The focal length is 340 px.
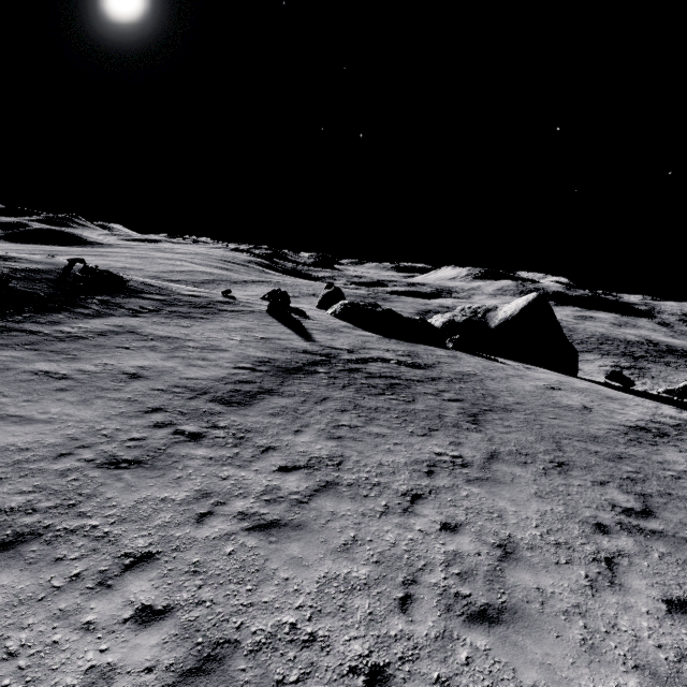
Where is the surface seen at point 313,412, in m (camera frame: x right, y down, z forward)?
(-1.05, 2.46, 12.20)

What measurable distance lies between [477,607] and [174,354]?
14579mm

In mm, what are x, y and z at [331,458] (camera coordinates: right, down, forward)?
(-344, 3218, 9578)

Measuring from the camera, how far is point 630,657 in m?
5.37

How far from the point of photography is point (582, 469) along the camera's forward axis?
10.9 metres

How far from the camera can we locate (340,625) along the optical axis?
5.24m

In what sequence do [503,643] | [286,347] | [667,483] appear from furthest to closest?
[286,347] → [667,483] → [503,643]

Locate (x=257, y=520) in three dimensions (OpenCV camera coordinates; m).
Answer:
(-1.77, 3.62, 7.05)

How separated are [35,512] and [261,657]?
514 cm

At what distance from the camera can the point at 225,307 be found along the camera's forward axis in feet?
85.4

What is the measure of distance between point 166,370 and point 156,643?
424 inches

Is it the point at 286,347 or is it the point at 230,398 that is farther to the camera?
the point at 286,347

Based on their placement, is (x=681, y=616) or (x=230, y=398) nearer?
(x=681, y=616)

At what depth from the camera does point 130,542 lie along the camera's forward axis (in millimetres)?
6137

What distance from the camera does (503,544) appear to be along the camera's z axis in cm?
733

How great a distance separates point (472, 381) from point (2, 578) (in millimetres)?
17648

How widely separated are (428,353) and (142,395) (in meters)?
16.6

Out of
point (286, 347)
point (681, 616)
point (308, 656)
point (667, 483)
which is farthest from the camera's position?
point (286, 347)

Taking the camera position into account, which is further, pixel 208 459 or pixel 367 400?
pixel 367 400

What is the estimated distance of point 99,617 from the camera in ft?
16.0

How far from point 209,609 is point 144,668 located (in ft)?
3.21

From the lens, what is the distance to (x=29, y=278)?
2197 centimetres

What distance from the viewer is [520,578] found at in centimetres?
655
